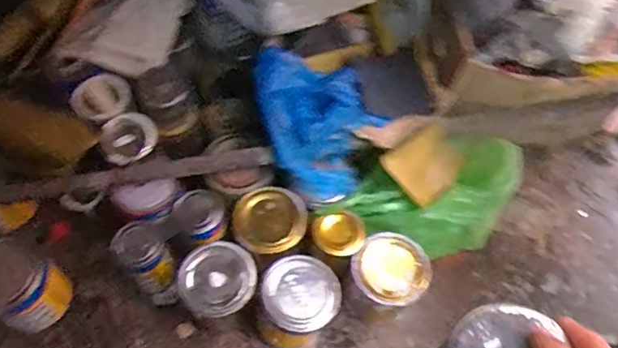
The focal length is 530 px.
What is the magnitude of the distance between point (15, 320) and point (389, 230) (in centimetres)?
54.8

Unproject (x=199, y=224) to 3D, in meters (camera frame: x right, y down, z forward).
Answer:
(-0.160, 0.073, 0.772)

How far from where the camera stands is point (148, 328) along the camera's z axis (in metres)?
0.83

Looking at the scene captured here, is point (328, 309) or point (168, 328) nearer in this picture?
point (328, 309)

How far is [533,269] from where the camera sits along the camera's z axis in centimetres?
88.2

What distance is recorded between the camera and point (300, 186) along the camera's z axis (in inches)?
30.60

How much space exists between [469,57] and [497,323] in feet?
1.69

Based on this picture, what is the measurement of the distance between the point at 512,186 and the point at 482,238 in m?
0.16

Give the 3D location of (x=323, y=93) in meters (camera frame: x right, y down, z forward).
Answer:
(0.020, -0.113, 0.745)

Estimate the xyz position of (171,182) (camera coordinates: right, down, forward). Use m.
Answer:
(-0.207, 0.012, 0.794)

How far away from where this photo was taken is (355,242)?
2.517ft

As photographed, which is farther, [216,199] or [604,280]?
[604,280]

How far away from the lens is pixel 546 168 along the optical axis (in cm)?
96.1

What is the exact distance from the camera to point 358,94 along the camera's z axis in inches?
29.94

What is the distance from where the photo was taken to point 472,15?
74.9 cm

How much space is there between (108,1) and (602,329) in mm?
885

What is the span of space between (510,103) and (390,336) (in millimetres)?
398

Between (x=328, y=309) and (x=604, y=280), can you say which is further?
(x=604, y=280)

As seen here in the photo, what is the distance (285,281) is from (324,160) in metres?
0.18

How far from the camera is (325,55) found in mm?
862

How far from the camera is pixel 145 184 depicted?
79.3 cm
